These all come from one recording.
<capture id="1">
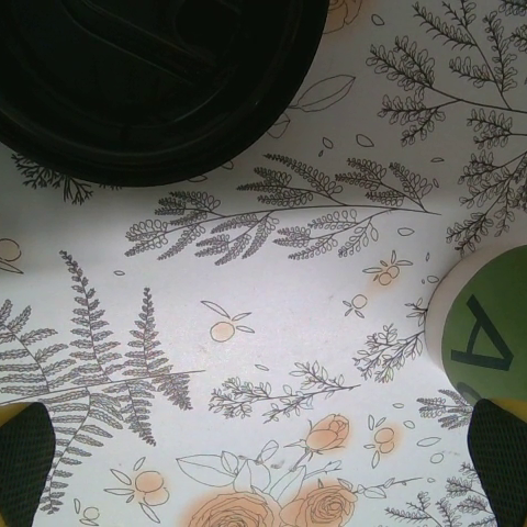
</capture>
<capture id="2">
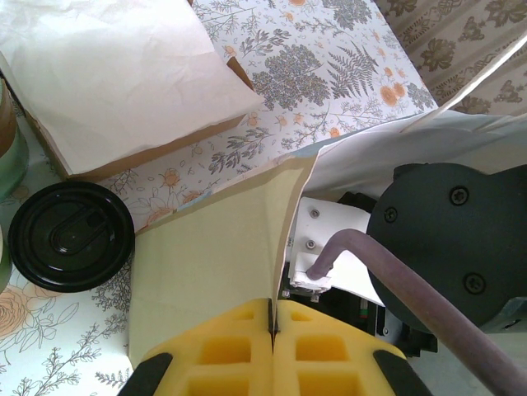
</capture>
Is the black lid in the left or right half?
Left
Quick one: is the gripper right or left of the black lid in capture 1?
Right
